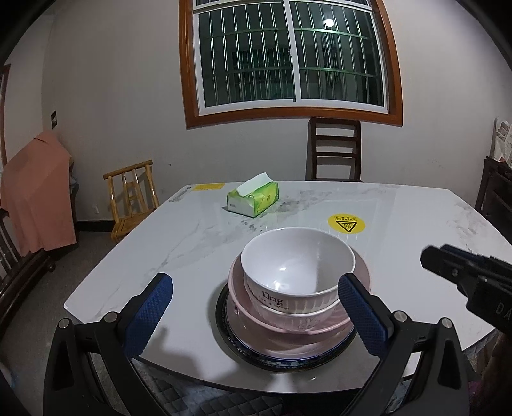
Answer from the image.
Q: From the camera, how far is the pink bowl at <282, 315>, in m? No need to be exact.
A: 0.15m
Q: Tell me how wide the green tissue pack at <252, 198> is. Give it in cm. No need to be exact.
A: 9cm
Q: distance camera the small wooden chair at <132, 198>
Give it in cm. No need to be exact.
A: 126cm
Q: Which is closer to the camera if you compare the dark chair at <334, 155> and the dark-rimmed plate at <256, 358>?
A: the dark-rimmed plate
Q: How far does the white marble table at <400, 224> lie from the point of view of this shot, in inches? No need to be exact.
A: 17in
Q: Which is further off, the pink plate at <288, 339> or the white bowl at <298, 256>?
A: the white bowl
